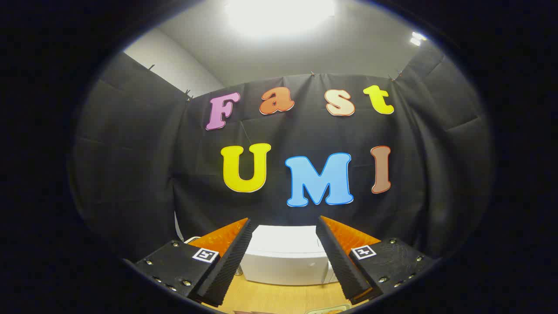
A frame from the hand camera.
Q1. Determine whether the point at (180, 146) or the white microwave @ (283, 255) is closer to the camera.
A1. The closer one is the white microwave @ (283, 255).

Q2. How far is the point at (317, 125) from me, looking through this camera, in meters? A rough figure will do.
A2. The depth is 0.74 m.

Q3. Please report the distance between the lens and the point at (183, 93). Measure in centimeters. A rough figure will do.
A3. Looks like 87 cm.

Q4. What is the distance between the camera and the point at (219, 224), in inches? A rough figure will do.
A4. The camera is 29 in from the point at (219, 224).

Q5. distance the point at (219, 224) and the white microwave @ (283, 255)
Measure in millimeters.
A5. roughly 558 mm

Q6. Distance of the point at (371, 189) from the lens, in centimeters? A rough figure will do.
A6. Somewhere near 65 cm.

